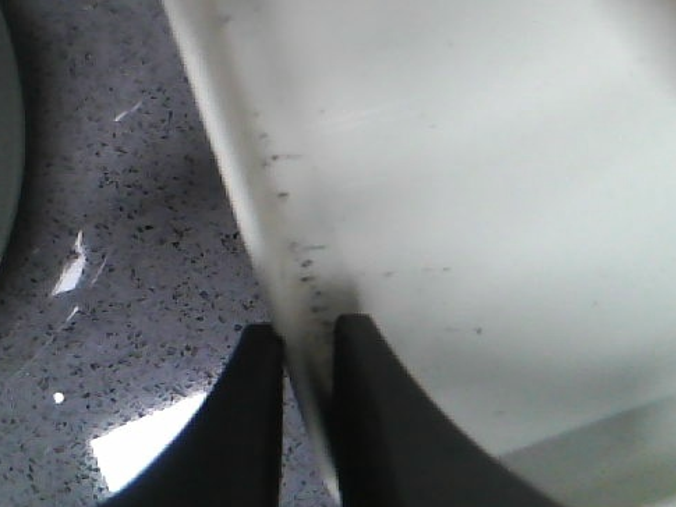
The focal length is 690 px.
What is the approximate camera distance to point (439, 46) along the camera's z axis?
0.132m

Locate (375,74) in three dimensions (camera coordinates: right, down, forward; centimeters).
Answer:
(0.7, -3.5, 13.4)

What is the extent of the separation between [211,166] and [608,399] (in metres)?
0.127

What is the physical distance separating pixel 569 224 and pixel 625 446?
0.141 ft

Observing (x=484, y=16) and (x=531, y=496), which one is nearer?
(x=531, y=496)

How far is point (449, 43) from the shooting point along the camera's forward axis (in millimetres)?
132

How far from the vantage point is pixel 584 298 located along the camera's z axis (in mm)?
141

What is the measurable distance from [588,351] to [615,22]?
0.206ft

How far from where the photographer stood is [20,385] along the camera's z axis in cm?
21.4

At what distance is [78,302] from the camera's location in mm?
214

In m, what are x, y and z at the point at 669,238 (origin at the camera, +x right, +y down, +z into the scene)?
(0.065, -0.003, 0.140)

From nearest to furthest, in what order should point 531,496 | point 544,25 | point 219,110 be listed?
point 531,496, point 544,25, point 219,110

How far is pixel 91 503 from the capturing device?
0.709 ft

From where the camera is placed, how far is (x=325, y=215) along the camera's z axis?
141mm

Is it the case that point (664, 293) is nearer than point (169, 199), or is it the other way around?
point (664, 293)

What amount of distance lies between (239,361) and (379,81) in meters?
0.065

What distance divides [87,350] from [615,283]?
0.153 m

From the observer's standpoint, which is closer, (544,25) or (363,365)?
(363,365)

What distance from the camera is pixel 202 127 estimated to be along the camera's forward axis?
0.209 metres

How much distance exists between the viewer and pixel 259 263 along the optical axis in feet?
0.493

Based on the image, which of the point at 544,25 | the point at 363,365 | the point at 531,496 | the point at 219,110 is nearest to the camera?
the point at 531,496

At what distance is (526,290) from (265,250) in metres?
0.054

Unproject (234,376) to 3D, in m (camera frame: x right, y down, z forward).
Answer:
(-0.014, 0.016, 0.094)
